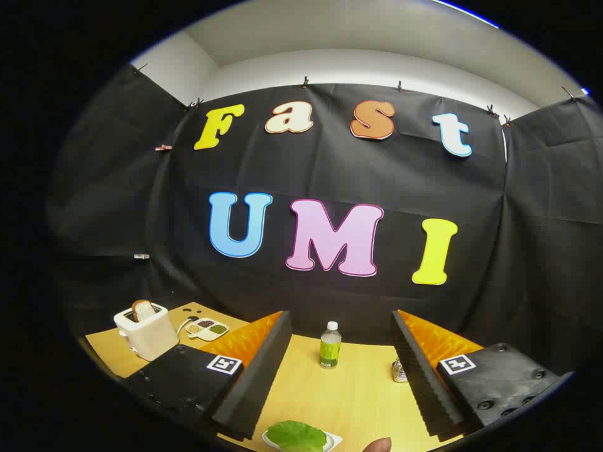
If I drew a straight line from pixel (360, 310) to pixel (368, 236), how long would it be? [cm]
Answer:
36.5 centimetres
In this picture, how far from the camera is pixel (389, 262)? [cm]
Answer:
75.2 centimetres
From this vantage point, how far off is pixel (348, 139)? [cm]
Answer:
80.1 centimetres
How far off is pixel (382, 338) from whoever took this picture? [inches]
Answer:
29.3 inches
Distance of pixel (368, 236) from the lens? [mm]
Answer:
774 millimetres
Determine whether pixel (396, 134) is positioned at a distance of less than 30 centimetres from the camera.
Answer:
nope
